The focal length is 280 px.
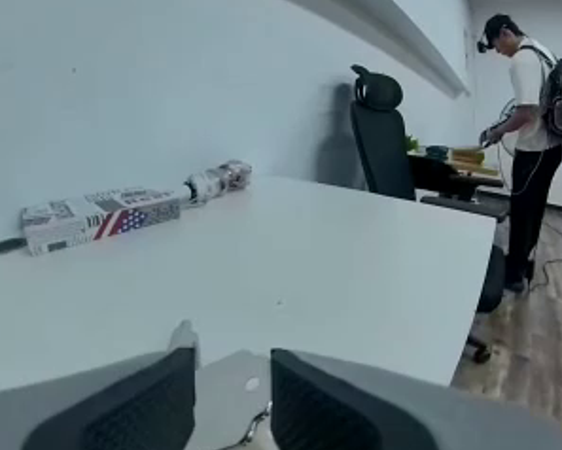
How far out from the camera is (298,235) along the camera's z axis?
0.429 m

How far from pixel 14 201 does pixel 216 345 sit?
481mm

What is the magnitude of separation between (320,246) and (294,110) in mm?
686

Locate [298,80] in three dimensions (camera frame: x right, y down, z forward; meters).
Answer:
(0.070, -0.493, 0.921)

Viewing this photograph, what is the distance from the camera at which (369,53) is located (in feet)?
4.293

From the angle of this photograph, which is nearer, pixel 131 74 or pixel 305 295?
pixel 305 295

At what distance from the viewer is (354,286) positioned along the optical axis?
301 mm

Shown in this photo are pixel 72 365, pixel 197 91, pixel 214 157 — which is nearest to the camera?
pixel 72 365

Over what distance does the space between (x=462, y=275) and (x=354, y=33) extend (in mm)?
1254

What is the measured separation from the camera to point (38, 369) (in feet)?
0.492

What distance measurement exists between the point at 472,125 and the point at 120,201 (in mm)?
4602

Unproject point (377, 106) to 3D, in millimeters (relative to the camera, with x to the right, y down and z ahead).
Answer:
(404, -476, 1116)

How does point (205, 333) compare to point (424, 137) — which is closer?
point (205, 333)

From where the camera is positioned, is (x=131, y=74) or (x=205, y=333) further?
(x=131, y=74)

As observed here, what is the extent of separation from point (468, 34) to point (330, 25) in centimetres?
346.3

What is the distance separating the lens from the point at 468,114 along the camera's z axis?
3651 millimetres

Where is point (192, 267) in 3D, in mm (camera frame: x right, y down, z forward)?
(-103, 51, 320)

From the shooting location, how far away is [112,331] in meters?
0.204

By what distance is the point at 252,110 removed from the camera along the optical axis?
2.592 feet

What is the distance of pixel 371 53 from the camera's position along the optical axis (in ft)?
4.348

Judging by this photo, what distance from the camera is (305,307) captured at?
0.862 ft

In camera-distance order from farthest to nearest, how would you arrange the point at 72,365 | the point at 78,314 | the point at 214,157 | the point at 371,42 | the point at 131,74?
the point at 371,42 → the point at 214,157 → the point at 131,74 → the point at 78,314 → the point at 72,365

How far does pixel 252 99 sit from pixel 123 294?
685mm
